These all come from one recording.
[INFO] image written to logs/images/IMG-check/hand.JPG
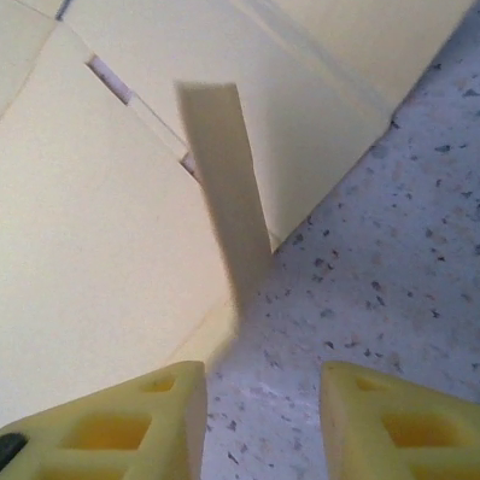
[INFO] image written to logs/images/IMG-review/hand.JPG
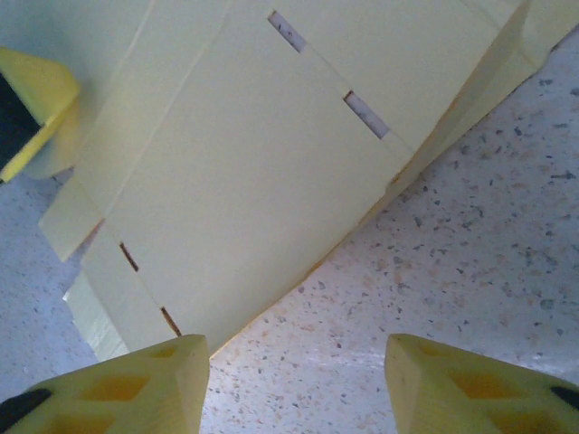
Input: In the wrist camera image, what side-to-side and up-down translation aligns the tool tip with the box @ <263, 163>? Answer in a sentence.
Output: For the TCP to aim directly at the box @ <263, 163>, the required in-plane correction is 1.3 cm to the left and 2.8 cm up.
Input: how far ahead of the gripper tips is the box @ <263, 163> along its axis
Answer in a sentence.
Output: Depth-wise, along the approach, the box @ <263, 163> lies in front of the fingers by 7.5 cm.
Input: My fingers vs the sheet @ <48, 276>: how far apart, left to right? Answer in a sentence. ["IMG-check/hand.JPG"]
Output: The horizontal offset in the image from the tool tip to the sheet @ <48, 276> is 7.2 cm to the left.
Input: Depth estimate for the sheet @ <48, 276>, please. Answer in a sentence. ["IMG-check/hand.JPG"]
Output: The distance from the camera to the sheet @ <48, 276> is 16.1 cm.
